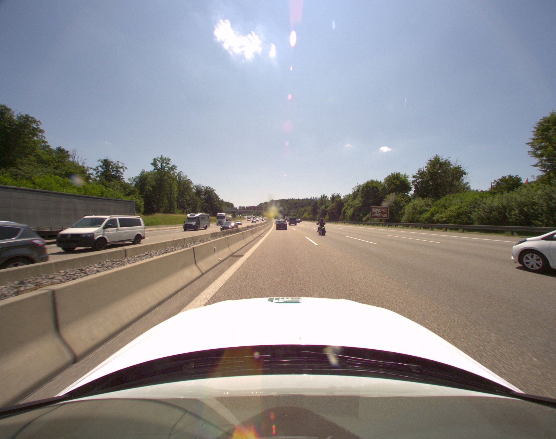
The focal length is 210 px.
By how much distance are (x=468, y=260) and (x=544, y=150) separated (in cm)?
2149

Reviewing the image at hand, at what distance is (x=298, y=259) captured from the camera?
774 centimetres

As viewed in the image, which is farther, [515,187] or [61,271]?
[515,187]

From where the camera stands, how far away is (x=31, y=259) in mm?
5526

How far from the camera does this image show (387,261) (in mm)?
7221

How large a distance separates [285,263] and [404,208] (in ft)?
137

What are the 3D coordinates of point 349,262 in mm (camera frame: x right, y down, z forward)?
(2287, 1482, 7044)

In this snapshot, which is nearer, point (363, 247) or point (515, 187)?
point (363, 247)

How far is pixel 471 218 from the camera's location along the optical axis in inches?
956

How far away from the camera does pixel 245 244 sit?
41.0ft

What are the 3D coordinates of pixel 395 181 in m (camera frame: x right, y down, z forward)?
(26.86, -8.64, 49.14)

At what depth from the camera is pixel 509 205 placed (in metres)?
20.5

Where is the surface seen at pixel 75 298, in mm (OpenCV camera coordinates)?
(-2480, 957, 2502)

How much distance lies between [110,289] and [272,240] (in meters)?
12.1

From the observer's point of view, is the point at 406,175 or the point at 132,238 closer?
the point at 132,238

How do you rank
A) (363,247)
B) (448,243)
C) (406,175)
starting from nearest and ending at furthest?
(363,247)
(448,243)
(406,175)

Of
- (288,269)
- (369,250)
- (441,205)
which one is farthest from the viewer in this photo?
(441,205)

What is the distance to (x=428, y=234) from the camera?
17.0m

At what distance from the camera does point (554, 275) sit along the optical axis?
16.9 feet

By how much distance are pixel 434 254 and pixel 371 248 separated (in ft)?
8.25

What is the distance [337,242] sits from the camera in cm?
1342

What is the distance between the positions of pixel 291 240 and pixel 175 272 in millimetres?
10594

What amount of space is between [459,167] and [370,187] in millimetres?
21130
